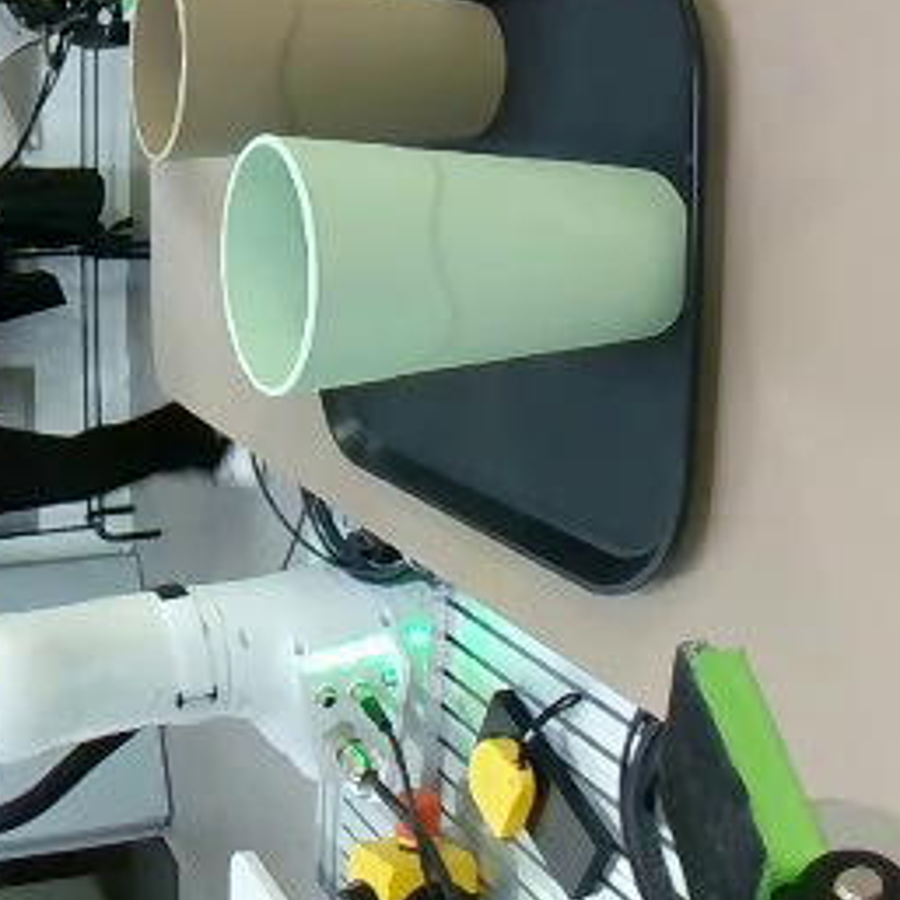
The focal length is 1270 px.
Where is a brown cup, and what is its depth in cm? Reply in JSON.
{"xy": [239, 54], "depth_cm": 50.8}
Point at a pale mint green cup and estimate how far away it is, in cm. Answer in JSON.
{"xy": [372, 257], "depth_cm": 39.2}
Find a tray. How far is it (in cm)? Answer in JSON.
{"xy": [558, 457], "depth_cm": 54.9}
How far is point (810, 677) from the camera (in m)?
0.402
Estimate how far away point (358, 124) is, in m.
0.547
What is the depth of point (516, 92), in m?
0.559
